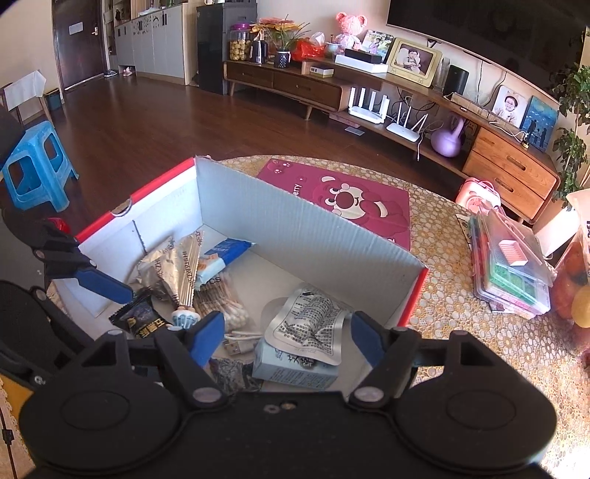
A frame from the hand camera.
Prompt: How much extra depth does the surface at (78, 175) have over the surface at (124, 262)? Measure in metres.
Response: 0.992 metres

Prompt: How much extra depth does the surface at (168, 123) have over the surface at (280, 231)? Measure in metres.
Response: 1.464 metres

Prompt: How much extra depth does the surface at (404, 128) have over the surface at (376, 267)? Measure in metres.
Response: 1.229 metres

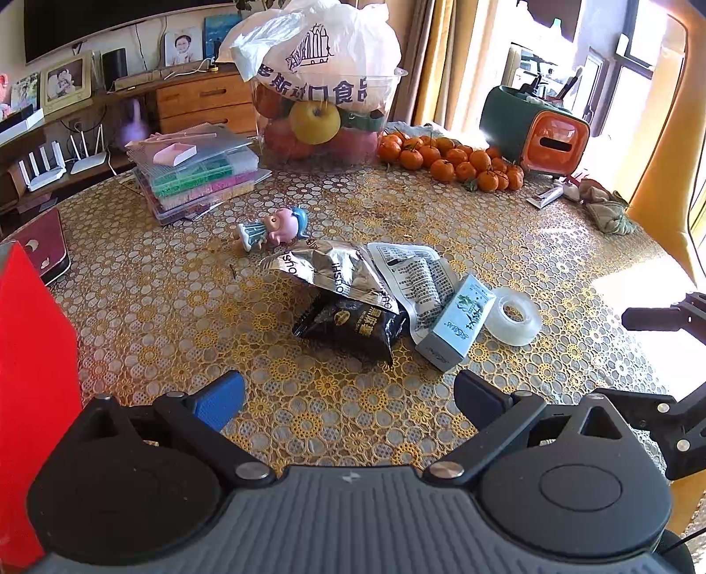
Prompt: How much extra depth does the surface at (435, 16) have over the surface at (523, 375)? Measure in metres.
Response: 0.780 metres

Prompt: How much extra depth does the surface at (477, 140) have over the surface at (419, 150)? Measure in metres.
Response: 0.142 metres

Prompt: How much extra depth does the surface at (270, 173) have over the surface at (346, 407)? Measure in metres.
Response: 0.208 metres

